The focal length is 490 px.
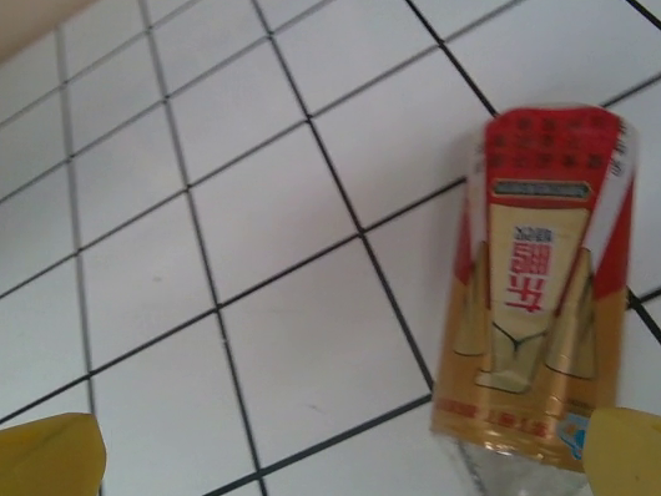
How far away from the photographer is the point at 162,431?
28.0 cm

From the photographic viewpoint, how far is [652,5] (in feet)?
0.915

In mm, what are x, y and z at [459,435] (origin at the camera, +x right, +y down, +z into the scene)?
(46, 67, 173)

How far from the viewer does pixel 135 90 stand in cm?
42.4

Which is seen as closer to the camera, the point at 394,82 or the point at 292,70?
the point at 394,82

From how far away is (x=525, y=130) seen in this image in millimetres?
202

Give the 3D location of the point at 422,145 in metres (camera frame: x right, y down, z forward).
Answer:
(0.055, -0.062, 0.296)

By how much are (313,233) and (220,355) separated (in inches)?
3.57

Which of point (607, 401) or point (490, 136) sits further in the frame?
point (490, 136)

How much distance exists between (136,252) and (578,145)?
0.282 m

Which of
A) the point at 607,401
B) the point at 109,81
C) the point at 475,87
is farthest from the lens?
the point at 109,81

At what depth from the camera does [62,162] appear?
1.376 ft

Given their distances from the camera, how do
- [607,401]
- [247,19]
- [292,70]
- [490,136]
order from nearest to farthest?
1. [607,401]
2. [490,136]
3. [292,70]
4. [247,19]

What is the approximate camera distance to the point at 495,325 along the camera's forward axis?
0.176 metres

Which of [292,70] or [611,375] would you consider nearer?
[611,375]

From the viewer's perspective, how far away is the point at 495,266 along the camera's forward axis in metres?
0.184

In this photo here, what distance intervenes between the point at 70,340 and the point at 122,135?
17.2 centimetres

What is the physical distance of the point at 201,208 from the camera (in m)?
0.340

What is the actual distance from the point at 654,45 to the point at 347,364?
241mm

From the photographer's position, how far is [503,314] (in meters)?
0.176

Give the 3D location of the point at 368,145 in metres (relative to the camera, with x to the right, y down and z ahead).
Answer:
(0.024, -0.064, 0.311)

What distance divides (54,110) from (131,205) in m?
0.172

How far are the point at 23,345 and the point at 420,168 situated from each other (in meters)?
0.302
